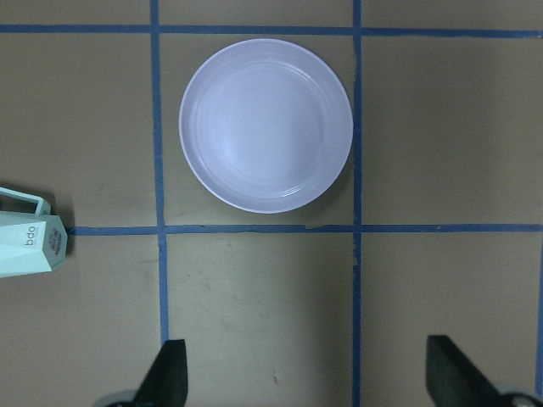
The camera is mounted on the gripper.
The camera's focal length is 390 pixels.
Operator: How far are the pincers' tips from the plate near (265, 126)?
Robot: approximately 0.350 meters
